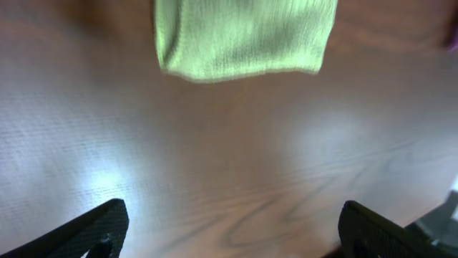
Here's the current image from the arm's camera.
**Question:** Give the vertical distance between the gripper's pointing direction and the cloth at 226,39 in the hand-mounted camera view. (in centimetres) Round it.
**Answer:** The cloth at 226,39 is 6 cm up.

**Question:** Forward distance along the gripper's axis, fingertips to the cloth at 226,39 (centimetres)? Round it.
**Answer:** 12 cm from the fingertips.

